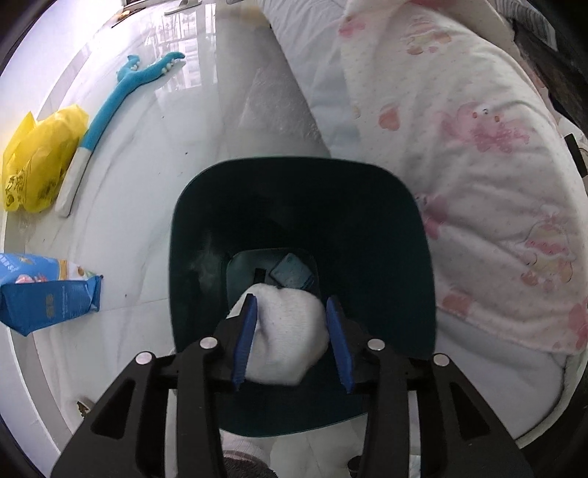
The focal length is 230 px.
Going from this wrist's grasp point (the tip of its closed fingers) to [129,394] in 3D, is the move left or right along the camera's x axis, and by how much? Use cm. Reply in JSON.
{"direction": "left", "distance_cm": 5.5}

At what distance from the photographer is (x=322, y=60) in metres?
0.237

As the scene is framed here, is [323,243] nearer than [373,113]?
No

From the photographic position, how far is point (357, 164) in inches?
7.41

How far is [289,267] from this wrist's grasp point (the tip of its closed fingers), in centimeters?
28.6

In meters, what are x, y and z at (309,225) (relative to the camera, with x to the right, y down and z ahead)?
(0.025, -0.027, 0.342)

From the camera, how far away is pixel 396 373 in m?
0.061

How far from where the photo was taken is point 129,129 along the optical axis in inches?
16.91

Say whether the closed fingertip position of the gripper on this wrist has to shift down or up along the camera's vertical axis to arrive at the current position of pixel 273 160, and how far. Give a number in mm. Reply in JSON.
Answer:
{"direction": "up", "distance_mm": 102}

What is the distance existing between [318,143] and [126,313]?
0.587 m

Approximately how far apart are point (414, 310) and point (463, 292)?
65 mm

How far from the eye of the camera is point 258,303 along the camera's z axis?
110 mm

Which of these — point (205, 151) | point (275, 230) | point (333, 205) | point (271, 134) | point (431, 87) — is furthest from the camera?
point (271, 134)

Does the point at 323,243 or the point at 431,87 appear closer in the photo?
the point at 431,87

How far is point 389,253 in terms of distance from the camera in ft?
0.804

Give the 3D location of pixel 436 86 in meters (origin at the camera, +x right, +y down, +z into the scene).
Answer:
(0.119, -0.129, 0.123)

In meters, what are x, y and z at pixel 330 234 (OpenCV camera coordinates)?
(0.061, -0.015, 0.364)

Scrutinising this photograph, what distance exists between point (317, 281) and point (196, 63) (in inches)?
30.26

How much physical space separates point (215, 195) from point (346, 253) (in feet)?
0.759

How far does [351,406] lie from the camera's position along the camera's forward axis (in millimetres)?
152

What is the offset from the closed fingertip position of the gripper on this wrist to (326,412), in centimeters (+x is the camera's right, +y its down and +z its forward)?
(2.9, 10.7, 2.0)

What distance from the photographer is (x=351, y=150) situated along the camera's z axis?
0.845 feet

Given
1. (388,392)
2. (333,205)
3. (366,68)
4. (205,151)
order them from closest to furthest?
(388,392) → (366,68) → (333,205) → (205,151)

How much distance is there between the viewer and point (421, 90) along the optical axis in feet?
0.449

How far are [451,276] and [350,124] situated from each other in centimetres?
20.2

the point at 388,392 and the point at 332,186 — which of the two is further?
the point at 332,186

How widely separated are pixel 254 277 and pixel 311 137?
36.6 centimetres
